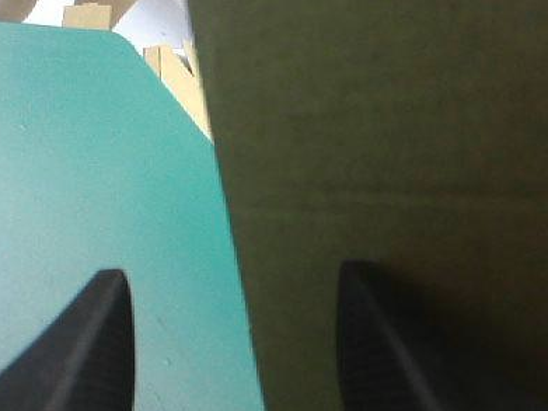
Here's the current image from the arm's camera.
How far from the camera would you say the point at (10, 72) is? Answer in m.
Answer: 0.637 metres.
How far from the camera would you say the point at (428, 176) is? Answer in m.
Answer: 0.105 metres.
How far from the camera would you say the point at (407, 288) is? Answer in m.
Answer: 0.114 metres.
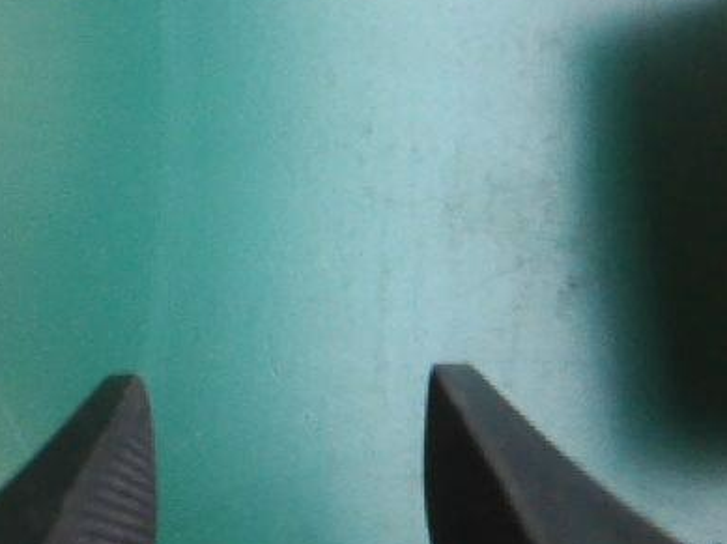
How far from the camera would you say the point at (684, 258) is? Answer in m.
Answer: 0.301 metres.
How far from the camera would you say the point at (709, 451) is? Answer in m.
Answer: 0.286 metres.
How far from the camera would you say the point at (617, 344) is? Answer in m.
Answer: 0.291 metres.
